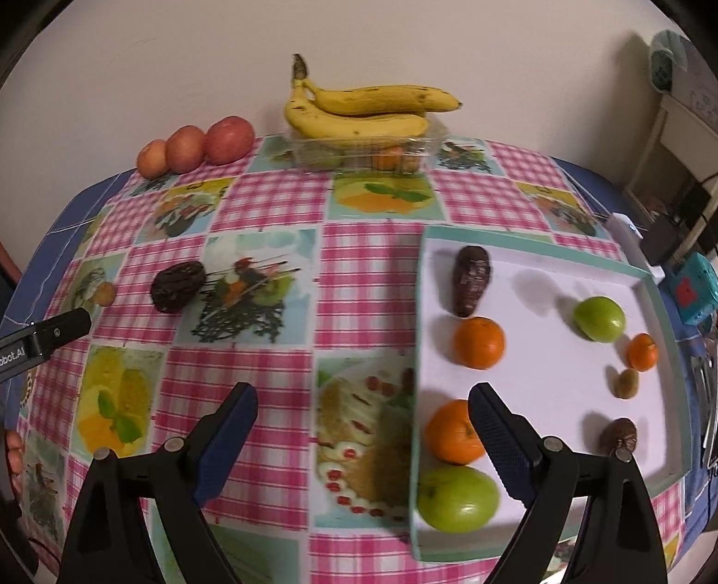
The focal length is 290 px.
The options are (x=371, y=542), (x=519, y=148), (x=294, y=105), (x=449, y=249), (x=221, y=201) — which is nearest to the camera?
(x=371, y=542)

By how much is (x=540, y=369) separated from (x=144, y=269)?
0.382 meters

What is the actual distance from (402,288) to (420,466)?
132 mm

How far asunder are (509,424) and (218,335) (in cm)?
20.1

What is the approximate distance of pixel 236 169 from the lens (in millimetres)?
347

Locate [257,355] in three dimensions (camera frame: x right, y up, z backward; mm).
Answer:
(-73, -44, -189)

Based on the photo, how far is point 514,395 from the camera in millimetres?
165

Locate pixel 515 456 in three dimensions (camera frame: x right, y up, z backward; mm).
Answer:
(46, -48, -64)

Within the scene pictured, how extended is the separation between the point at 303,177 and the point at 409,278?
0.623 ft

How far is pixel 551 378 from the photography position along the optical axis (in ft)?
0.555

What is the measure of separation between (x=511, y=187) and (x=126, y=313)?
1.546 feet

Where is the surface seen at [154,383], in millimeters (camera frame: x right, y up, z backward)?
(-163, -70, -173)

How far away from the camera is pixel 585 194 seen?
330 mm

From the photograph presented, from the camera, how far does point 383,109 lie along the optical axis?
0.950 ft

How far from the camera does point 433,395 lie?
0.169m

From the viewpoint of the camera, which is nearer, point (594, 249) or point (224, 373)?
point (224, 373)

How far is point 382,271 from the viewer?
23.1 centimetres

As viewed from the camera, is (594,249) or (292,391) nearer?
(292,391)

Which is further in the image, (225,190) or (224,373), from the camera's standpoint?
(225,190)

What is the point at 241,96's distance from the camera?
355 mm

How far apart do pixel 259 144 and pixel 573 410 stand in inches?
20.24

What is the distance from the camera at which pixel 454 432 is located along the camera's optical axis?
128mm

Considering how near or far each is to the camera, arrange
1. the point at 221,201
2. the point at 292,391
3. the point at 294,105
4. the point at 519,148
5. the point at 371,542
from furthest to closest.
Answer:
the point at 519,148
the point at 221,201
the point at 294,105
the point at 292,391
the point at 371,542
